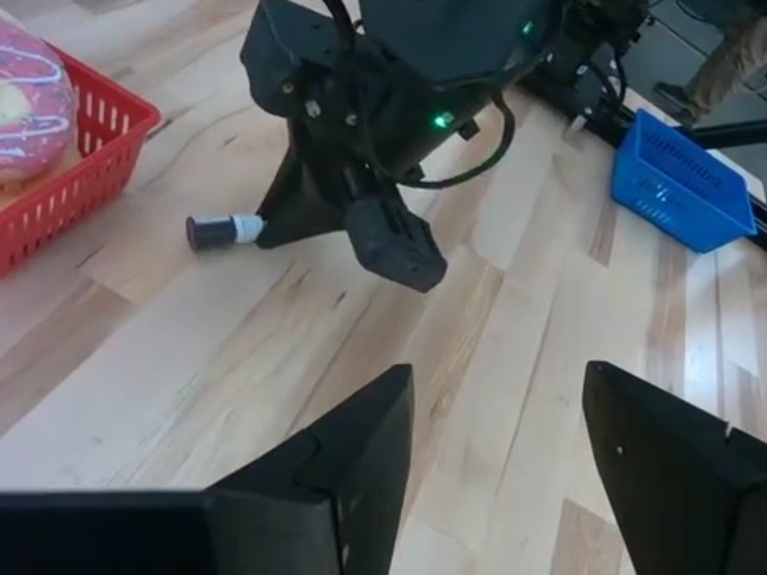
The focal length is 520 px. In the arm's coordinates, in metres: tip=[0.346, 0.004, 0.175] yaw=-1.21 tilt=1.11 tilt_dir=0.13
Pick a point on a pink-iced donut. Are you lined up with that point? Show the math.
Pink-iced donut: pixel (10, 134)
Spot straight below the gripper: (308, 574)
Gap right in the picture: about -0.175 m
Gap up in the picture: about 0.140 m
Picture right, in the arm's axes = (cos(yaw), sin(yaw)) = (cos(-1.21), sin(-1.21)) = (0.353, -0.936)
Picture up, in the arm's axes = (-sin(yaw), cos(yaw)) = (0.936, 0.353)
Move = gap right * picture right + gap up * picture up = -0.175 * (0.353, -0.936) + 0.140 * (0.936, 0.353) = (0.069, 0.213) m
New position = tip + move = (0.346, 0.004) + (0.069, 0.213) = (0.415, 0.217) m
Distance to move = sqrt(0.069^2 + 0.213^2) = 0.224 m
Lined up (within 0.02 m)? 0.224 >= 0.02, so no
